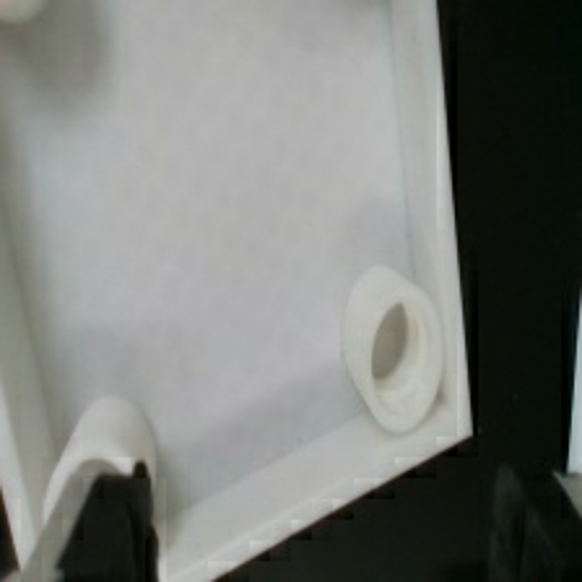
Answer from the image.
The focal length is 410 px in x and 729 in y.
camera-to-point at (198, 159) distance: 16.1 cm
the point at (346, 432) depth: 17.8 cm
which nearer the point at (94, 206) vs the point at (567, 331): the point at (94, 206)
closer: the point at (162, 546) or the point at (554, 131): the point at (162, 546)
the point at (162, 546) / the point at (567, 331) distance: 20.0 cm
